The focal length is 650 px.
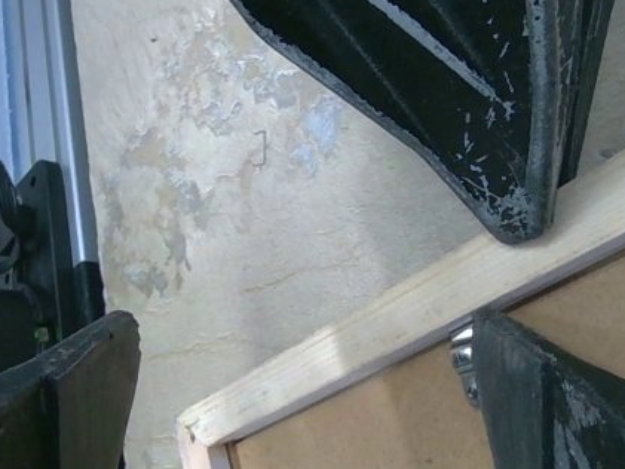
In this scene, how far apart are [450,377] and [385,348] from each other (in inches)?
0.69

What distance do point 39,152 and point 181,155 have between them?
144mm

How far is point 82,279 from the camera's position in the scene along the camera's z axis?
315 millimetres

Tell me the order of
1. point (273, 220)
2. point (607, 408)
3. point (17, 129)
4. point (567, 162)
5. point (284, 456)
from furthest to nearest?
point (17, 129), point (273, 220), point (284, 456), point (567, 162), point (607, 408)

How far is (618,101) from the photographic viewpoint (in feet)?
0.491

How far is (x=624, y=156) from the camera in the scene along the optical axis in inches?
5.02

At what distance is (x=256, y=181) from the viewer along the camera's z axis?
23.8 centimetres

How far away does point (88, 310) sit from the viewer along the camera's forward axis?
30.6cm

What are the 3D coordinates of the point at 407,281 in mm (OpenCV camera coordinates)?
(24, 12, 160)

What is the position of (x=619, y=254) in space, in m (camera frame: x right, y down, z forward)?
(0.064, 0.004, 0.134)

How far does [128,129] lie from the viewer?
1.016 feet

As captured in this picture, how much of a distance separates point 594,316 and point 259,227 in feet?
0.415

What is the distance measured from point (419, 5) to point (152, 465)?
0.714ft

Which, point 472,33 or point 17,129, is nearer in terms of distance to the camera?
point 472,33

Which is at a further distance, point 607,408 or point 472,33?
point 472,33

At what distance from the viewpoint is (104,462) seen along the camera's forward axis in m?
0.124

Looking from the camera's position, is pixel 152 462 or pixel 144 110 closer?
pixel 152 462

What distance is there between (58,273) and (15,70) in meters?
0.169

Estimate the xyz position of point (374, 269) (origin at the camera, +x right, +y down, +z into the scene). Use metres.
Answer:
(0.019, 0.011, 0.194)

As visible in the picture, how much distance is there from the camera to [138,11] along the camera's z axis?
31.8 cm

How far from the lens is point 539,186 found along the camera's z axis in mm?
123

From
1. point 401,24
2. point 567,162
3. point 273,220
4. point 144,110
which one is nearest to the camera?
point 401,24

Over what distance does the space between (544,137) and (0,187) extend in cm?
28.8
